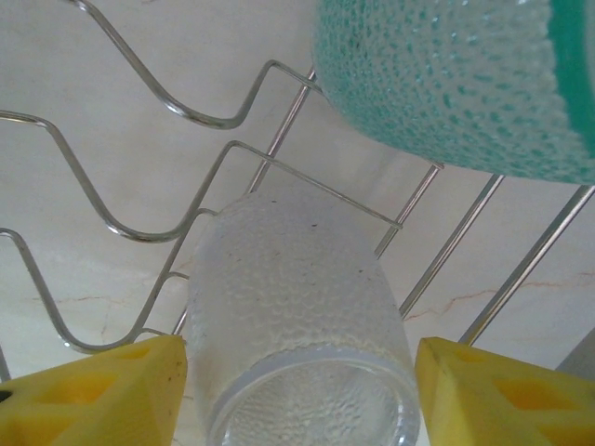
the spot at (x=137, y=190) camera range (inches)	6
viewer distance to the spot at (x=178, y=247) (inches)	7
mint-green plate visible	No
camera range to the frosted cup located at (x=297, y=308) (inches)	3
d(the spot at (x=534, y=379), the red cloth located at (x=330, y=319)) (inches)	No red cloth visible
